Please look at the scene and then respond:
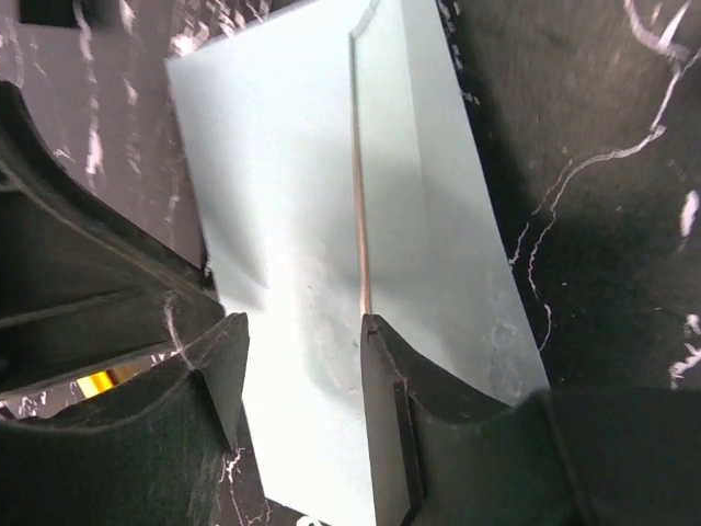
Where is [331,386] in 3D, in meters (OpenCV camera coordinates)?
(-0.008, 0.051, 0.198)

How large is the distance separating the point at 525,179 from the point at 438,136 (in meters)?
0.028

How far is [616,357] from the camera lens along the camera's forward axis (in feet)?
0.444

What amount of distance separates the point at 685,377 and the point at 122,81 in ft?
0.818

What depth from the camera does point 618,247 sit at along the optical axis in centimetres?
12.7

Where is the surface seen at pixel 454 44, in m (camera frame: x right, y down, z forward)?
(0.029, -0.062, 0.136)

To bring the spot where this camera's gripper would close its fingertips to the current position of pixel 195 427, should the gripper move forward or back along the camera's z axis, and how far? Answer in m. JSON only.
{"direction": "back", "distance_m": 0.062}

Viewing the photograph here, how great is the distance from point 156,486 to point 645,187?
12.5cm

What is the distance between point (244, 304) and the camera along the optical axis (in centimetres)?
21.5

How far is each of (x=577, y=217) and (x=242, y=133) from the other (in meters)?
0.124

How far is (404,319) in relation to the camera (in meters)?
0.168

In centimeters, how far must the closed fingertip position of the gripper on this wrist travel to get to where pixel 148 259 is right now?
6.1

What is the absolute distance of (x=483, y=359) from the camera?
0.509ft

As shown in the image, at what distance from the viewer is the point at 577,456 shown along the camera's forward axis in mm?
32

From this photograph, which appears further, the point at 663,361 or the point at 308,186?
the point at 308,186

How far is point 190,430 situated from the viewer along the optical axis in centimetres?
8.3

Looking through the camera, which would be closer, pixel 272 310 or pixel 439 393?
pixel 439 393

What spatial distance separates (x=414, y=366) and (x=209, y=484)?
0.050 m

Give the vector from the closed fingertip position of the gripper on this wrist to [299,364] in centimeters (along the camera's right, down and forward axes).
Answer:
(-0.7, 2.5, 5.7)

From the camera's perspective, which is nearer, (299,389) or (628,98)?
(628,98)

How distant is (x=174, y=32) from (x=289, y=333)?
0.135 meters

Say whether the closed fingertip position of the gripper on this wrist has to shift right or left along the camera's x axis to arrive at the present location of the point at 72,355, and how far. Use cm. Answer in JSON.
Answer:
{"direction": "left", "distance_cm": 7.8}

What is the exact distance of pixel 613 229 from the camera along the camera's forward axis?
0.127 m

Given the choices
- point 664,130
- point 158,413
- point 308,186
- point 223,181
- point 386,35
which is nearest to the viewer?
point 158,413

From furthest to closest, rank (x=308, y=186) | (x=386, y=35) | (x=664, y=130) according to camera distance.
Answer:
(x=308, y=186) → (x=386, y=35) → (x=664, y=130)

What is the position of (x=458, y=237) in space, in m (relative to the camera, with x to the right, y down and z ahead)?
(0.033, -0.008, 0.149)

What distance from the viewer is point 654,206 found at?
120 millimetres
